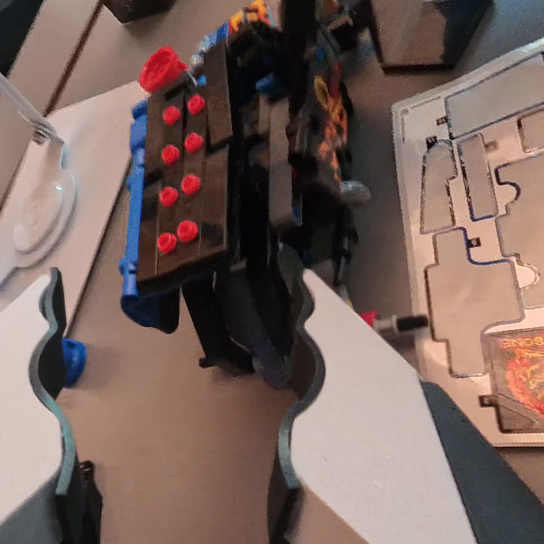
- more remote of the spot at (532, 313) and the spot at (52, 32): the spot at (52, 32)
- camera range to the spot at (6, 522): 0.055 m
- nearer item, the spot at (454, 428) vs the spot at (99, 304): the spot at (454, 428)
- viewer distance to the spot at (540, 241): 0.172 m
- estimated 3D distance, the spot at (532, 313) to the spot at (99, 304): 0.220 m
- the spot at (387, 149) distance from lens: 0.217 m
